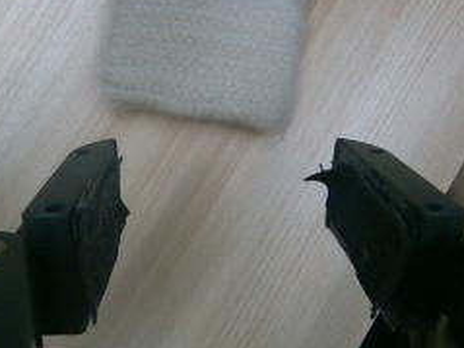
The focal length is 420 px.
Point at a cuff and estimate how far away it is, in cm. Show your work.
Position in the image: (206, 53)
Edges: (112, 36), (298, 65)
Size in pixels = √((298 - 112)² + (65 - 36)²) = 188 px
Physical size ≈ 7.6 cm
Depth = focal length × physical size / size in pixels = 420 × 7.6 / 188 = 17.0 cm
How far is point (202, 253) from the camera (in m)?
0.175
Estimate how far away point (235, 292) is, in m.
0.175
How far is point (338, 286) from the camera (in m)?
0.177
